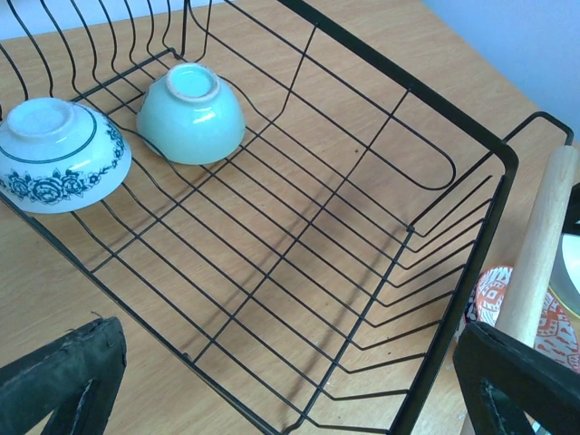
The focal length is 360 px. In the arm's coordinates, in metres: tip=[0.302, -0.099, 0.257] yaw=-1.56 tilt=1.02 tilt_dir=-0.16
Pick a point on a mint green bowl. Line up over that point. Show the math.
Mint green bowl: at (190, 117)
Spot straight below the gripper: (215, 400)
Error right in the image ≈ -0.058 m
Error up in the image ≈ 0.247 m
Image right, in the arm's axes = (cos(yaw), sin(yaw)) = (cos(-1.56), sin(-1.56)) = (0.011, -1.000)
Image up, in the arm's axes = (-sin(yaw), cos(yaw)) = (1.000, 0.011)
Move = error right × image right + error up × image up = -0.058 × (0.011, -1.000) + 0.247 × (1.000, 0.011) = (0.246, 0.061) m
New position = tip + move = (0.302, -0.099) + (0.246, 0.061) = (0.548, -0.038) m
Distance to move = √(0.246² + 0.061²) = 0.253 m
Lined up to begin with (within 0.02 m)? 0.253 ≥ 0.02, so no
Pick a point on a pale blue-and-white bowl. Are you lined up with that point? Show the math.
Pale blue-and-white bowl: at (65, 156)
Spot straight below the gripper: (215, 400)
Error right in the image ≈ -0.150 m
Error up in the image ≈ 0.172 m
Image right, in the arm's axes = (cos(yaw), sin(yaw)) = (cos(-1.56), sin(-1.56)) = (0.011, -1.000)
Image up, in the arm's axes = (-sin(yaw), cos(yaw)) = (1.000, 0.011)
Move = error right × image right + error up × image up = -0.150 × (0.011, -1.000) + 0.172 × (1.000, 0.011) = (0.170, 0.152) m
New position = tip + move = (0.302, -0.099) + (0.170, 0.152) = (0.472, 0.053) m
Distance to move = √(0.170² + 0.152²) = 0.228 m
Lined up (within 0.02 m)? 0.228 ≥ 0.02, so no
